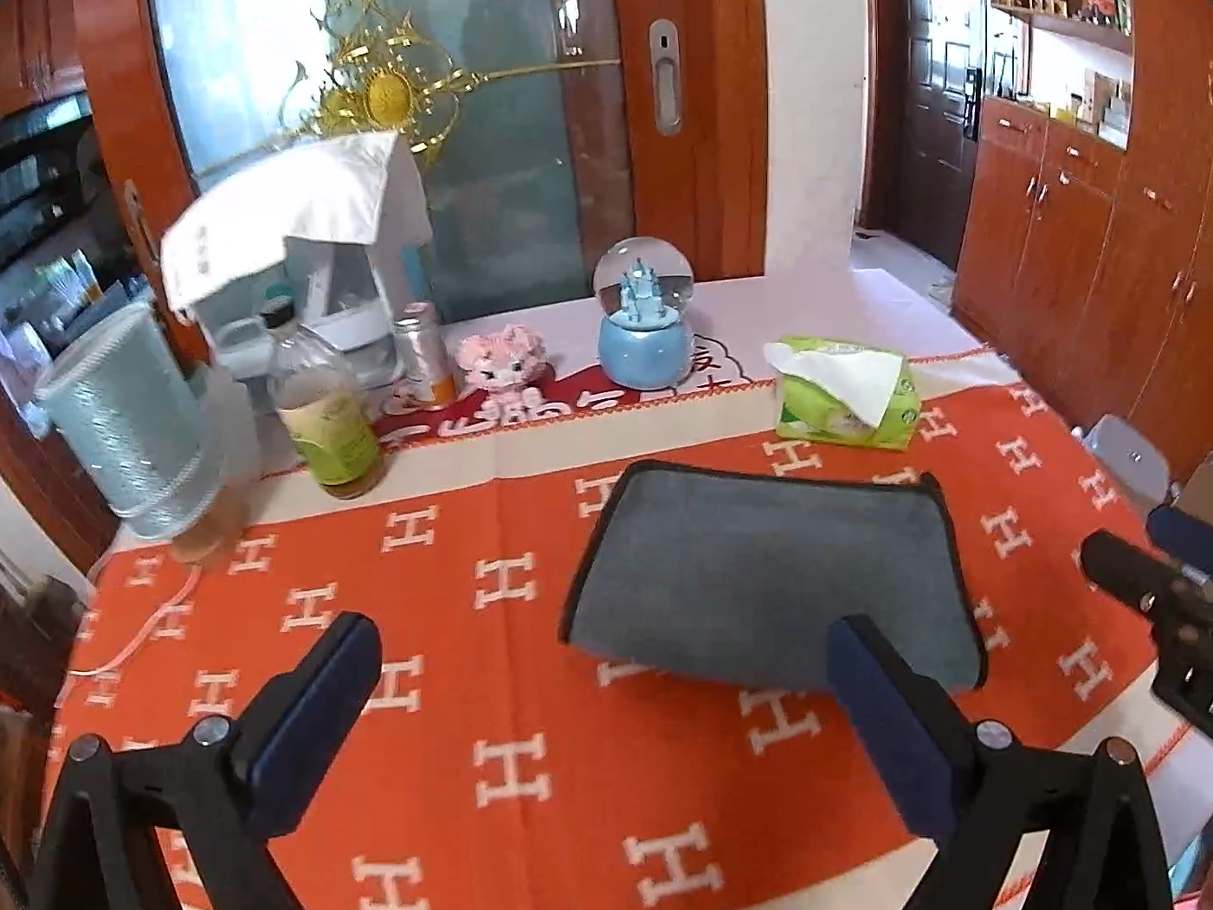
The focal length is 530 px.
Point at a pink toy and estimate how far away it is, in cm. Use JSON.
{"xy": [502, 363], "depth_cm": 51.6}
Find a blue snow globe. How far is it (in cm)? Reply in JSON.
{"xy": [641, 280], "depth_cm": 49.6}
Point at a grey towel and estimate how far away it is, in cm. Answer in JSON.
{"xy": [709, 574], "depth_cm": 37.2}
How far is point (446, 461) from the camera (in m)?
0.50
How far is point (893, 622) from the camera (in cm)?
31.8
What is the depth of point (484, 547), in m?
0.42
